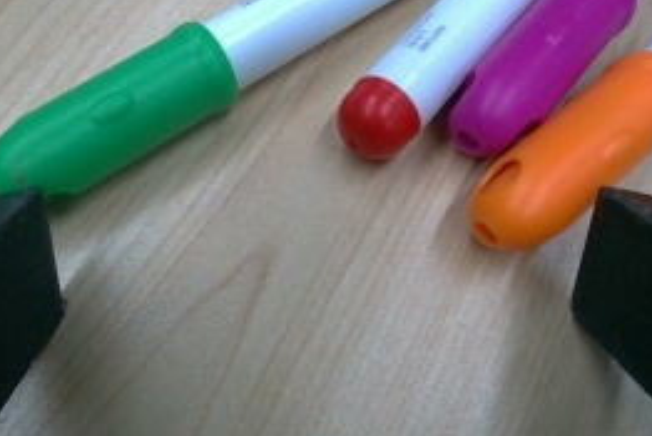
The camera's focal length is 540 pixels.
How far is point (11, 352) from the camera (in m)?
0.072
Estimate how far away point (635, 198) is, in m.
0.077
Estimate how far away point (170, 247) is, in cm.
10.0
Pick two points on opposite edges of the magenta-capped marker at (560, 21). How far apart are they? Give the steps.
Real size: about 1.6 cm
Edges: (535, 0), (597, 53)
Size in the image = sqrt((597 - 535)^2 + (53 - 0)^2) = 82 px
